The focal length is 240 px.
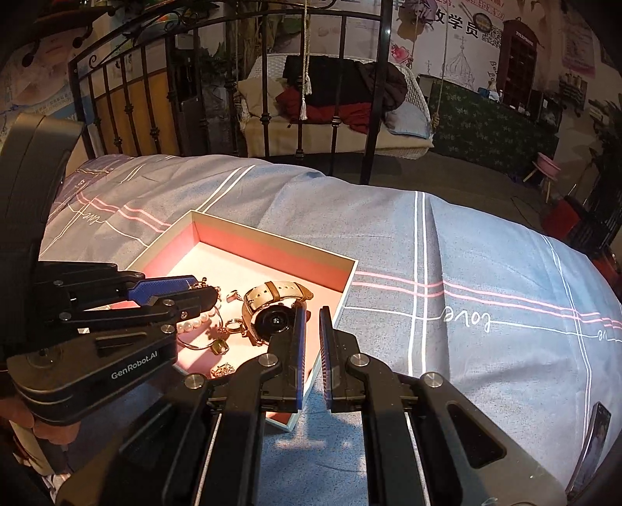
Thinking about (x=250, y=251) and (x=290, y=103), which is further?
(x=290, y=103)

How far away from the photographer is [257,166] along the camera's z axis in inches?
15.35

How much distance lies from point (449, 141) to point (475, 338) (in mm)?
2244

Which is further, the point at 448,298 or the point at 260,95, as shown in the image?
the point at 260,95

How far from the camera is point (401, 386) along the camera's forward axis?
67mm

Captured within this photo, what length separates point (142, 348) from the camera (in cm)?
7.2

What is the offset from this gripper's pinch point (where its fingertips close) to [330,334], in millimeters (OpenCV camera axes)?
(7, -1, -33)

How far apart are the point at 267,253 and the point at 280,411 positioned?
18.9 centimetres

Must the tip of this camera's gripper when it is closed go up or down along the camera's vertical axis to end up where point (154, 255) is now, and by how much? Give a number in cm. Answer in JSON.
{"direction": "up", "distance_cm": 3.2}

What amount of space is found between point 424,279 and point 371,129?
599mm

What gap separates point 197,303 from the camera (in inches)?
5.34

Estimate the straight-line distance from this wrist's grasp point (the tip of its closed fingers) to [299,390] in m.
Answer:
0.06

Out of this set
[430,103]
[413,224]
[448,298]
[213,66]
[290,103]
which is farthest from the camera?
[430,103]

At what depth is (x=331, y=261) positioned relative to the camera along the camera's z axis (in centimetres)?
21.8

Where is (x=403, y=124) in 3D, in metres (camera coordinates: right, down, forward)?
(0.505, -0.687, 1.096)

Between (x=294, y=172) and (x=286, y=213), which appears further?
(x=294, y=172)

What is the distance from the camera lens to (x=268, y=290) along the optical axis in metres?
0.17

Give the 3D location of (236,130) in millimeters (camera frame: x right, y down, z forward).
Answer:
(-408, -670, 1171)

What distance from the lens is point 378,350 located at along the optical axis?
19.0cm

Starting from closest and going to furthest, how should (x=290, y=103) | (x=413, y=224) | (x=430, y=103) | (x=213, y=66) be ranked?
(x=413, y=224) → (x=290, y=103) → (x=213, y=66) → (x=430, y=103)

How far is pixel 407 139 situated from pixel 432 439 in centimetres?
132.0

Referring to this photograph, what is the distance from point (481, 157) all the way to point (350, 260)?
2482 millimetres

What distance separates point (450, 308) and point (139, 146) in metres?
1.08

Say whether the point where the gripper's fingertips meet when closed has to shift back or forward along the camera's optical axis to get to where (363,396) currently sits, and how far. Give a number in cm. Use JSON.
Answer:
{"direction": "back", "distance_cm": 6.4}

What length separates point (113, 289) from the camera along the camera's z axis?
0.379ft

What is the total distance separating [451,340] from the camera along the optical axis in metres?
0.18

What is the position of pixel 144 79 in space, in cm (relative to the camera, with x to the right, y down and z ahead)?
(-58.7, -60.5, 52.2)
